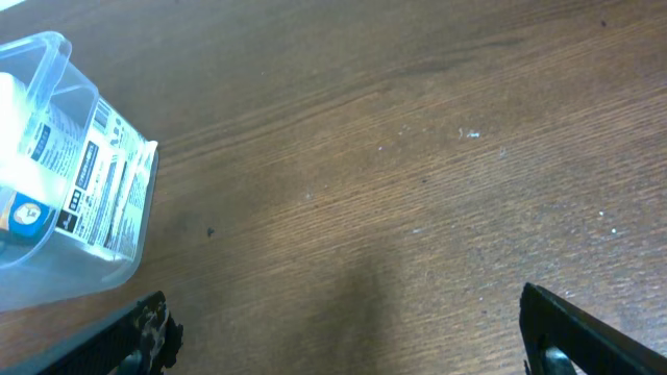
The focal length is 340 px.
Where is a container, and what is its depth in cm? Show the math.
Pixel: (77, 157)
Opposite edges: (79, 72), (79, 295)
Apparent size = 295 − 72 = 223 px
Physical size ≈ 12.9 cm
Depth = focal length × physical size / apparent size = 340 × 12.9 / 223 = 19.7 cm
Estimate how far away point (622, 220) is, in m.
0.167
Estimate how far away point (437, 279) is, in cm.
17.5
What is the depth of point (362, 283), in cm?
18.3
